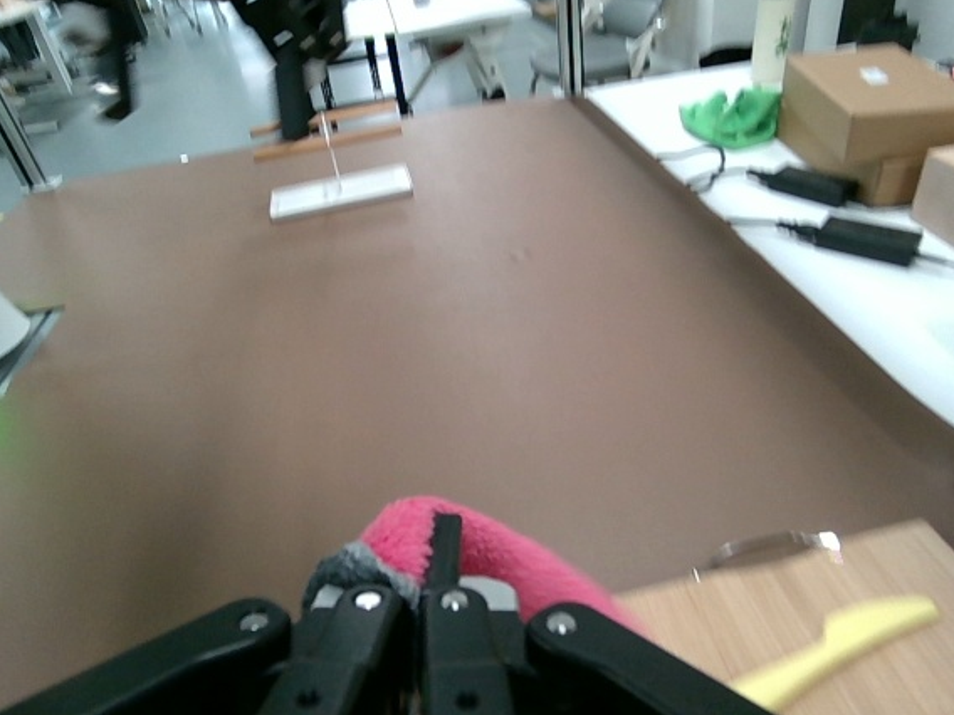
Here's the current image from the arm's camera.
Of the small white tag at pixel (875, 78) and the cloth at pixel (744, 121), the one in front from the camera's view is the small white tag.
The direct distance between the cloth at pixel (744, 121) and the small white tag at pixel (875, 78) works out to 20.2 cm.
